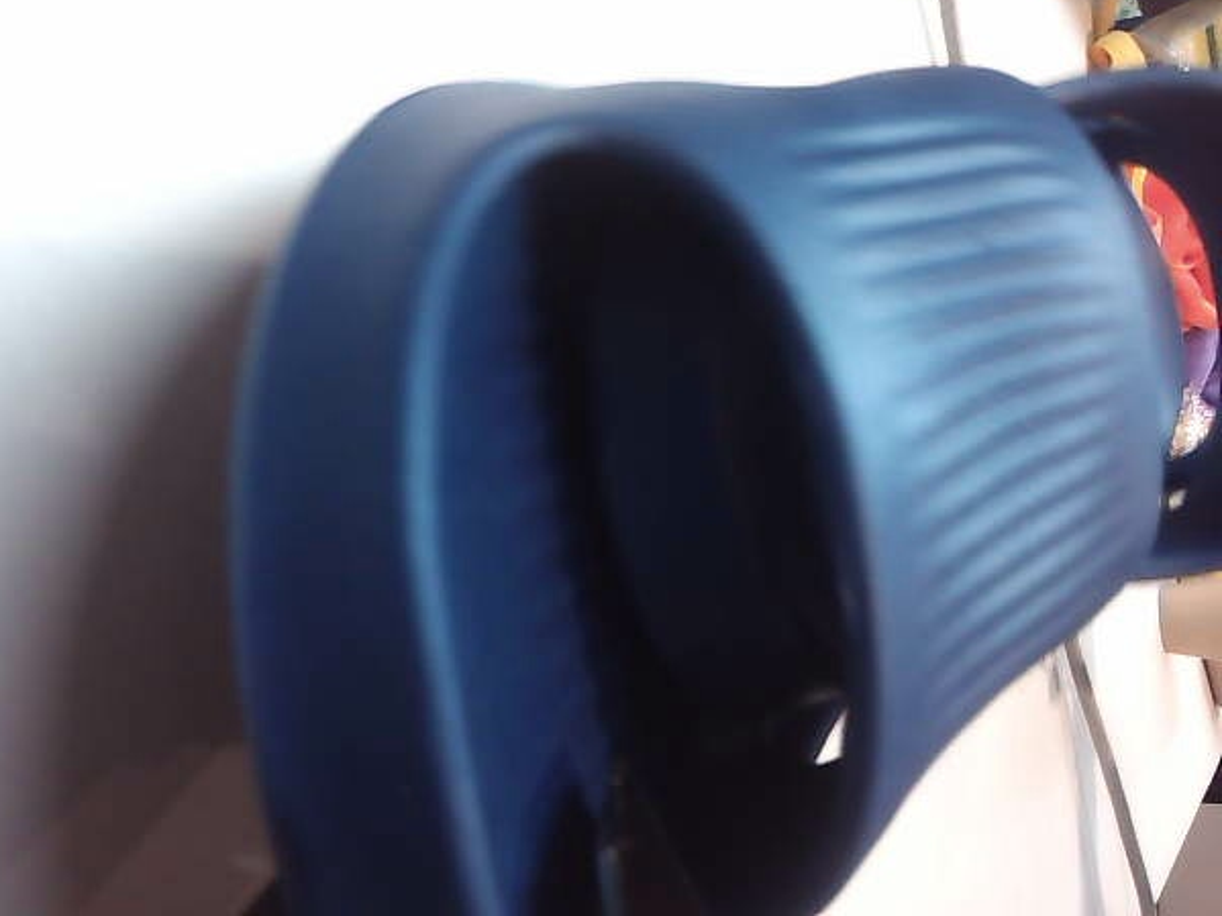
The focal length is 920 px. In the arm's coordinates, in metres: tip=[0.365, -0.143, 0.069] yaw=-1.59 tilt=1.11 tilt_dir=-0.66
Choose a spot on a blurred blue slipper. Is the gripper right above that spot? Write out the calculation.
Blurred blue slipper: pixel (978, 345)
Going straight down, the gripper lands at: (495, 799)
Error right in the image: about 0.027 m
Error up in the image: about 0.049 m
Image right, in the arm's axes = (cos(yaw), sin(yaw)) = (cos(-1.59), sin(-1.59)) = (-0.019, -1.000)
Image up, in the arm's axes = (-sin(yaw), cos(yaw)) = (1.000, -0.019)
Move = error right * image right + error up * image up = 0.027 * (-0.019, -1.000) + 0.049 * (1.000, -0.019) = (0.048, -0.028) m
Target = tip + move = (0.365, -0.143) + (0.048, -0.028) = (0.413, -0.171) m
Length of the move = sqrt(0.048^2 + (-0.028)^2) = 0.056 m
Lined up (within 0.02 m)? 0.056 >= 0.02, so no
